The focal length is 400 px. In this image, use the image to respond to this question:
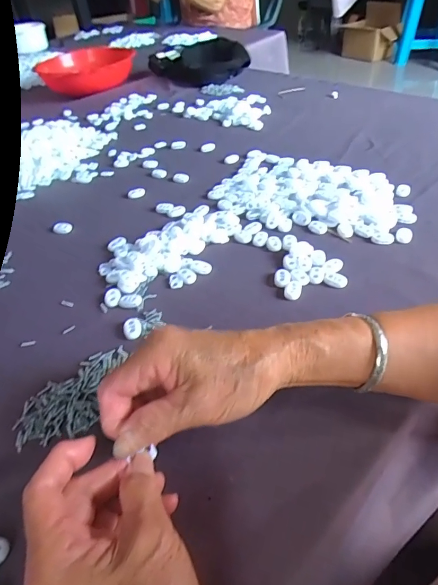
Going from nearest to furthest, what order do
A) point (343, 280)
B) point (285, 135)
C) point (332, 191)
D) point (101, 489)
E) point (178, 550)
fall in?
point (178, 550)
point (101, 489)
point (343, 280)
point (332, 191)
point (285, 135)

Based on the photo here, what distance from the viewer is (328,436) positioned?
282mm

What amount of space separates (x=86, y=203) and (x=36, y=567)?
1.500ft

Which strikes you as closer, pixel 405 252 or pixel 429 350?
pixel 429 350

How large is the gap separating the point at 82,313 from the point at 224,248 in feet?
0.551

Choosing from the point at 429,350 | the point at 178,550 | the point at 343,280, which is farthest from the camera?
the point at 343,280

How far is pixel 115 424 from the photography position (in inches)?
9.58

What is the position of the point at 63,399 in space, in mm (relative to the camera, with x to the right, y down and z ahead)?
(-124, 86, 317)

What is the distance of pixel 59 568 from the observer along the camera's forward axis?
17.8 centimetres

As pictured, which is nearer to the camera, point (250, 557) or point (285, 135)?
point (250, 557)

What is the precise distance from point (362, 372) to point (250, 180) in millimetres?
359

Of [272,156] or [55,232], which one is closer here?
[55,232]

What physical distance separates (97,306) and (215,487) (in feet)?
0.709

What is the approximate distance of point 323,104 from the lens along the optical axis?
79.0 centimetres

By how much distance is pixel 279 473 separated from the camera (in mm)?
266

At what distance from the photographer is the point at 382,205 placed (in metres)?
0.480

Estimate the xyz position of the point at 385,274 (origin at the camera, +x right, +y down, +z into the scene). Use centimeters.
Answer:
(16.7, -1.8, 40.0)

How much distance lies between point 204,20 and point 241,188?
1269mm

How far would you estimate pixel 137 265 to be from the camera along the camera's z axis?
16.68 inches

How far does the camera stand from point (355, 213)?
46.1cm

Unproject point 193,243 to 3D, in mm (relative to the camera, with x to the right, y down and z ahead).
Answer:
(-29, -56, 452)

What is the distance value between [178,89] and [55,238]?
56.0cm

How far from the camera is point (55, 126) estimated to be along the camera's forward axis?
71.1 centimetres
